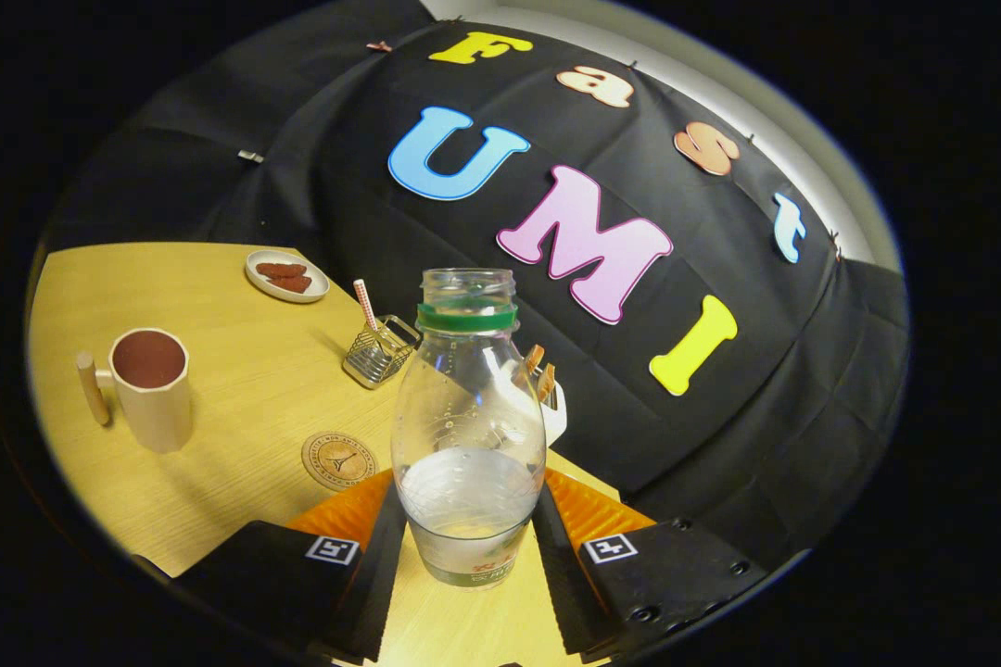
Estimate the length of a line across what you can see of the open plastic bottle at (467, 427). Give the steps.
Actual size ~ 5.2 cm
Endpoints: (393, 427), (543, 427)
Apparent size = 543 - 393 = 150 px
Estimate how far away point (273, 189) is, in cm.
74.0
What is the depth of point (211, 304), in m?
0.387
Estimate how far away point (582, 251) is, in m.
0.611
